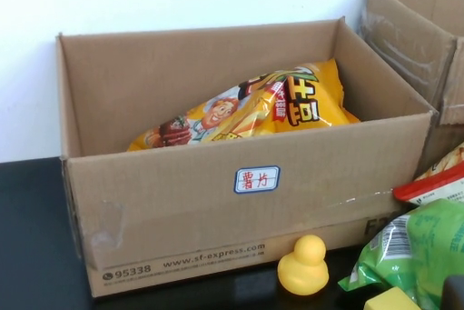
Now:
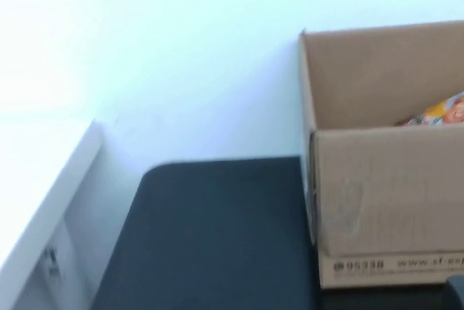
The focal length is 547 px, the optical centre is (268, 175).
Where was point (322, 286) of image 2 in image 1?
[94, 296]
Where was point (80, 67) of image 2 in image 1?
out of view
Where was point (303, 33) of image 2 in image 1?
[60, 36]
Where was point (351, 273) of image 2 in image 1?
[121, 280]
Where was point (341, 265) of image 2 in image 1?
[110, 275]
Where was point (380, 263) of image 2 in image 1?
[146, 267]
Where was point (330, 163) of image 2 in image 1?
[86, 187]
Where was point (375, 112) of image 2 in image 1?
[142, 113]
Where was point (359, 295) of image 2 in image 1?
[129, 298]
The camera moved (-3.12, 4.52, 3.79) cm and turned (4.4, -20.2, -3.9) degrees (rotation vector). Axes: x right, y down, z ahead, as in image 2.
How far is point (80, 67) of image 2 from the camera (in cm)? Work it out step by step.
In image 1: out of view, so can't triangulate
Depth by eye ≈ 60.1 cm
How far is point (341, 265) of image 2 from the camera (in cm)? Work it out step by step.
In image 1: (110, 275)
Lens distortion: small
Corrected for the turn = (110, 275) rotated by (-4.4, 20.2, 3.9) degrees = (298, 310)
Parallax in y = 310 - 265 = 45 px
Pixels from centre = 310 - 175 = 135 px
Depth = (focal length * move down - pixels from centre * move ahead) / parallax = (547 * 4.52 - 135 * 3.79) / 45 = (2472.44 - 511.65) / 45 = 1960.79 / 45 = 43.6 cm
